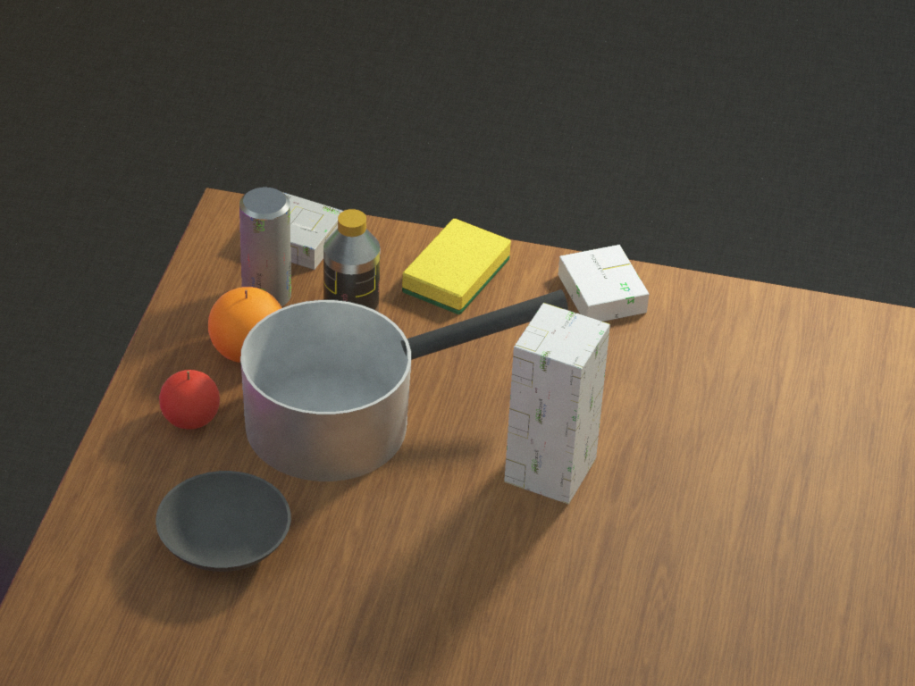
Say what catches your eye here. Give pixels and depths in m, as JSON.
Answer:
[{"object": "sponge", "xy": [456, 266], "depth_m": 2.644}, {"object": "pot", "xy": [343, 376], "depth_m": 2.541}]

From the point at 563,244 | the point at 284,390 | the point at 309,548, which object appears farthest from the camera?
the point at 563,244

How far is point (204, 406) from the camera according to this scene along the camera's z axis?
244.6cm

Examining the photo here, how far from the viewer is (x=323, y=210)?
270.5 centimetres

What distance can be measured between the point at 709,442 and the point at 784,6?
1.96m

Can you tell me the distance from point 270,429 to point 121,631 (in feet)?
0.86

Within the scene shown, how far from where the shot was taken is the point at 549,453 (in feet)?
7.83

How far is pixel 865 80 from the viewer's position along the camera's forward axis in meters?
4.13

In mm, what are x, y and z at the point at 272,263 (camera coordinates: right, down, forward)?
(-196, -84, 2571)

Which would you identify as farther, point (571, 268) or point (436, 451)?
point (571, 268)

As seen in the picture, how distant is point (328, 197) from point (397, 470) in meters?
1.45

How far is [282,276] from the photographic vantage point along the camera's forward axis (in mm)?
2592

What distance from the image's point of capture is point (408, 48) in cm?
415.6

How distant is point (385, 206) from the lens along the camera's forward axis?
383.1 cm

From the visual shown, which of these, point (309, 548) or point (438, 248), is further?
point (438, 248)

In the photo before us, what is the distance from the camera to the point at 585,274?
264.1 cm

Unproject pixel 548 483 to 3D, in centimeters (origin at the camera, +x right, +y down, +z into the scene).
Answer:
(9.0, 14.0, 241.2)

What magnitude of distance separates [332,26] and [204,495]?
1941 millimetres
